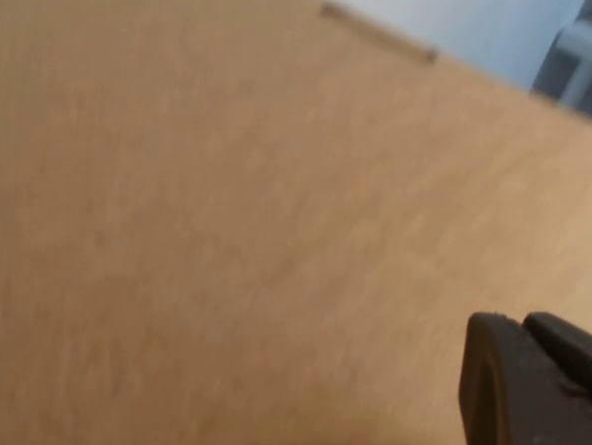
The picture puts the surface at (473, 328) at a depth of 11.4 centimetres.
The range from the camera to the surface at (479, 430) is 10.6 centimetres.
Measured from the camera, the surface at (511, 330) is 10.4 centimetres away.
